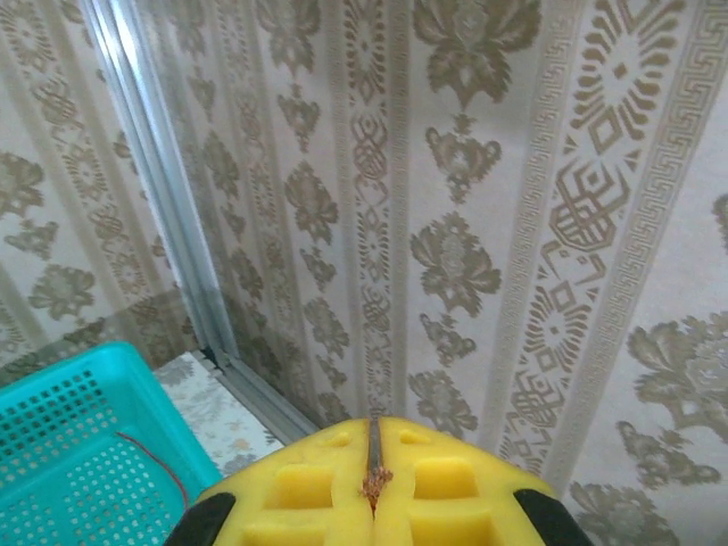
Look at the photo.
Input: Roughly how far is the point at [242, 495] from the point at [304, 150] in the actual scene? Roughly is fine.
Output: 12 in
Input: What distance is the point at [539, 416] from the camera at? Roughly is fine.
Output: 11 in
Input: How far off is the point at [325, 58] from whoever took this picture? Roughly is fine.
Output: 11 in
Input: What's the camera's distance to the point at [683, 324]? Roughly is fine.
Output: 8 in
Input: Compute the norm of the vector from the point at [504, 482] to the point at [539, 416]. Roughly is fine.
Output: 10 in
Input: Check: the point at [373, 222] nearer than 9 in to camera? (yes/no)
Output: No
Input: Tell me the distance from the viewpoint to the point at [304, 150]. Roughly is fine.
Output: 13 in
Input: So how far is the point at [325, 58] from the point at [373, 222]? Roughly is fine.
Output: 4 in
